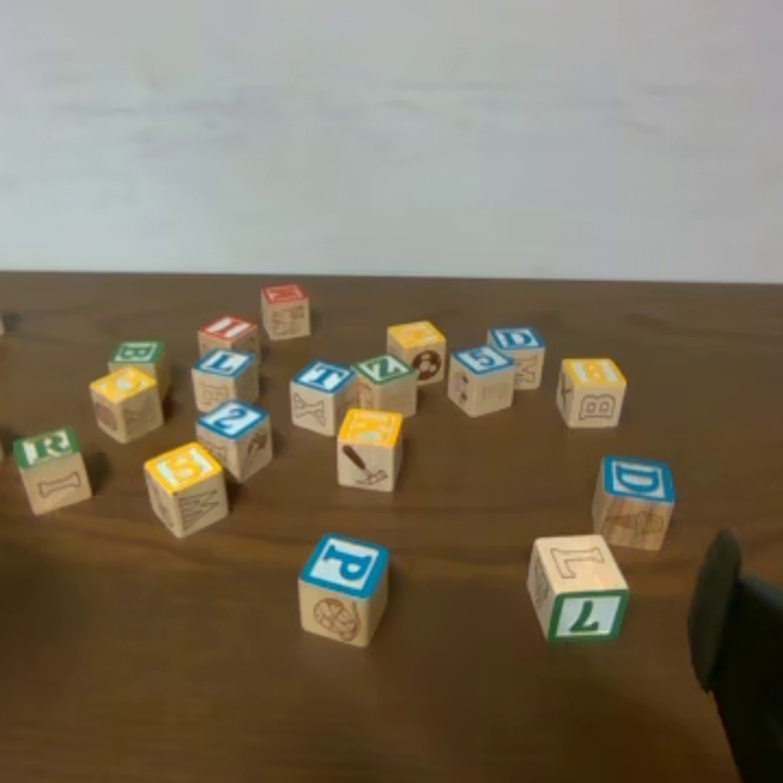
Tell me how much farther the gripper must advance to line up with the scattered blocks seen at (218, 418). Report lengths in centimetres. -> 26.9
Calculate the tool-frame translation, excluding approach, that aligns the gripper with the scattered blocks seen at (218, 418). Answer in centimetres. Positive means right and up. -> (-6.3, -10.3)
